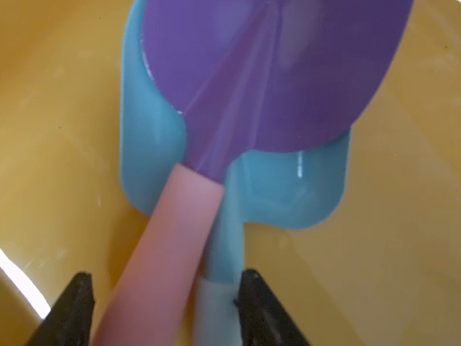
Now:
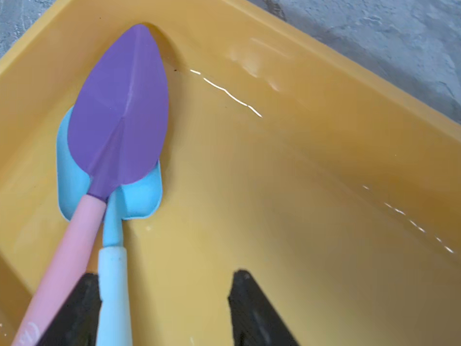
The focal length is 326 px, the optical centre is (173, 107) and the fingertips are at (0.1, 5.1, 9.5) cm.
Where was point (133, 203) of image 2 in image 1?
[268, 192]
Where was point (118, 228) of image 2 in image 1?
[239, 241]
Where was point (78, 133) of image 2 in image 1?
[167, 19]
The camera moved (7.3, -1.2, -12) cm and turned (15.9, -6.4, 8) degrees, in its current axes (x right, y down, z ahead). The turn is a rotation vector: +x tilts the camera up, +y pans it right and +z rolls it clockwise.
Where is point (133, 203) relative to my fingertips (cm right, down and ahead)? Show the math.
In image 1: (268, 192)
Lens distortion: small
With the camera's turn undone = (268, 192) rotated by (-15.9, 6.4, -8) degrees = (343, 285)
Shift in x = 343 − 133 = 210 px
Pixels from centre = 343 − 173 = 170 px
Depth = (focal length × move right − pixels from centre × move ahead) / shift = (326 × 7.3 − 170 × (-12)) / 210 = (2379.8 − (-2040)) / 210 = 4419.8 / 210 = 21.0 cm
Right of the camera ≈ -2.6 cm
Down from the camera ≈ 5.7 cm
From the fingertips = (right, down, depth) − fingertips = (-2.6, 5.7, 21.0) − (0.1, 5.1, 9.5) = (-2.7, 0.6, 11.5) cm
Between the fingers? no
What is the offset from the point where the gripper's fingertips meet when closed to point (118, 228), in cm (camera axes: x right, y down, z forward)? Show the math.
In image 1: (239, 241)
Lens distortion: small
With the camera's turn undone = (239, 241) rotated by (-15.9, 6.4, -8) degrees = (323, 355)
Shift in x = 323 − 118 = 205 px
Pixels from centre = 323 − 173 = 150 px
Depth = (focal length × move right − pixels from centre × move ahead) / shift = (326 × 7.3 − 150 × (-12)) / 205 = (2379.8 − (-1800)) / 205 = 4179.8 / 205 = 20.4 cm
Right of the camera ≈ -3.5 cm
Down from the camera ≈ 7.0 cm
From the fingertips = (right, down, depth) − fingertips = (-3.5, 7.0, 20.4) − (0.1, 5.1, 9.5) = (-3.6, 1.9, 10.9) cm
Between the fingers? no
